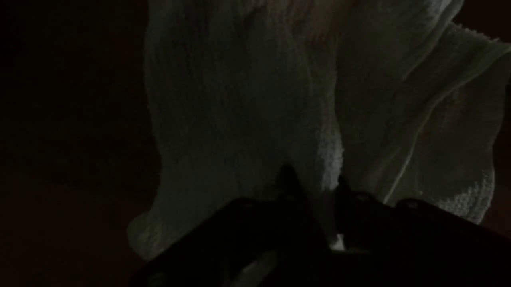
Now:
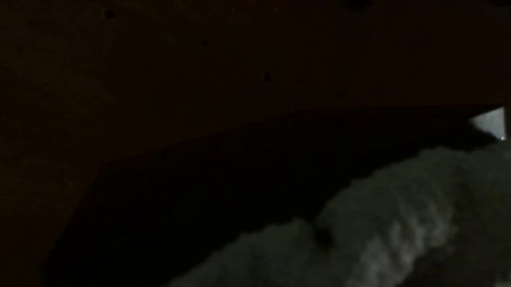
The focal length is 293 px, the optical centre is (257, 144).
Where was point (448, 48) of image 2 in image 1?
out of view
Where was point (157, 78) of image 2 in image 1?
out of view
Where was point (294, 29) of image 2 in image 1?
out of view
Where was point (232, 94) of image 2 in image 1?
out of view
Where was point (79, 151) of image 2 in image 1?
out of view
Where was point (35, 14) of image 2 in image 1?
out of view
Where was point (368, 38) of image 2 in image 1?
out of view
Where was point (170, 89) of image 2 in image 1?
out of view
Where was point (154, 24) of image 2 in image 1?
out of view
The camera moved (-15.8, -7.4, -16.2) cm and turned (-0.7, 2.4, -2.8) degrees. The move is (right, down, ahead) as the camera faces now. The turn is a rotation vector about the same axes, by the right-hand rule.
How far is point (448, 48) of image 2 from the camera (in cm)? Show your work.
Same point in image 1: out of view, so can't triangulate
Estimated depth ≈ 30.7 cm
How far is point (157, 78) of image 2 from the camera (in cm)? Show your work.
Same point in image 1: out of view, so can't triangulate
Estimated depth ≈ 28.7 cm
